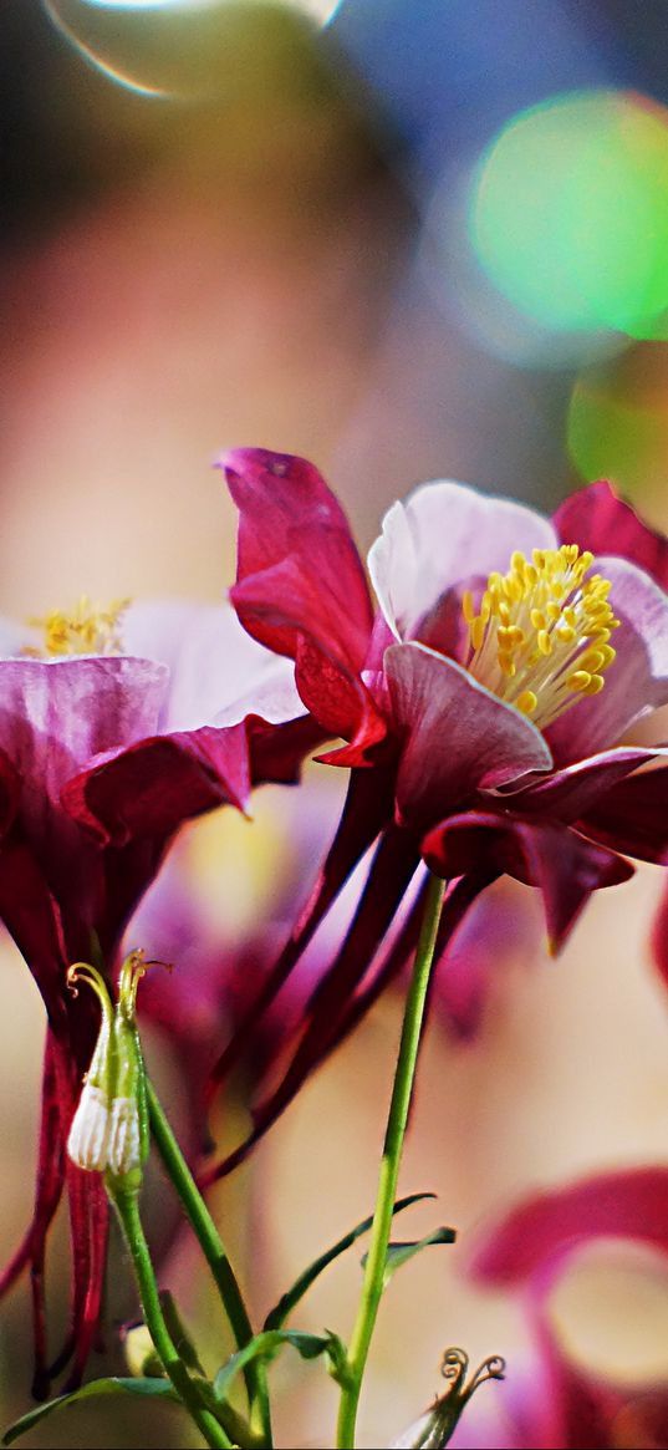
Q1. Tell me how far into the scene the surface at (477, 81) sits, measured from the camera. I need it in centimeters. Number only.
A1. 30.0

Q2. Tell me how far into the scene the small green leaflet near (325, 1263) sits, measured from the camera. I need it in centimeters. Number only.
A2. 23.3

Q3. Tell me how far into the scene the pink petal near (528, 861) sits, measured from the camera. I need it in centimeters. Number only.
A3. 21.0

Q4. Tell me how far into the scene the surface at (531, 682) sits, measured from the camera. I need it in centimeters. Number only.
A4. 24.3

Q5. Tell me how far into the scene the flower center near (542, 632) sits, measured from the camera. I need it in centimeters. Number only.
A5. 23.3

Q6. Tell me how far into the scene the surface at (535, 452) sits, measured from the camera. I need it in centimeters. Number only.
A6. 29.4

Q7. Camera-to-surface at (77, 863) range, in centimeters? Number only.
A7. 23.3

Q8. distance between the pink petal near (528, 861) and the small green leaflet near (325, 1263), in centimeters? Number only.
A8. 6.3

